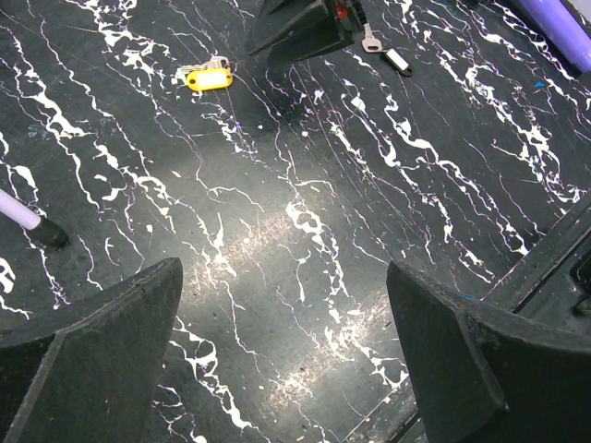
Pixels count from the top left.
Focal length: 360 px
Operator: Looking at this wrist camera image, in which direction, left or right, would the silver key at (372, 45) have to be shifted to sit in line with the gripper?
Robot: left
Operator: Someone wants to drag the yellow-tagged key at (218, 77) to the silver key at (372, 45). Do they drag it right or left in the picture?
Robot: right
